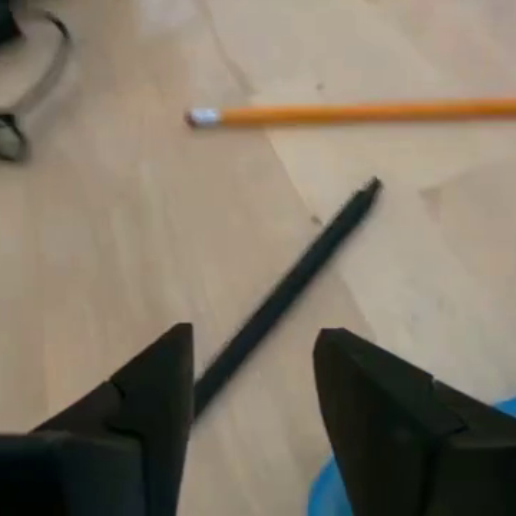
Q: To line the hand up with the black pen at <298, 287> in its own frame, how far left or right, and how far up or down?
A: Right 28 mm / down 24 mm
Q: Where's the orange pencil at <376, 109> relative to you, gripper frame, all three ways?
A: Right 73 mm / up 44 mm / forward 146 mm
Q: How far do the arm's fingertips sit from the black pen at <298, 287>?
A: Approximately 92 mm
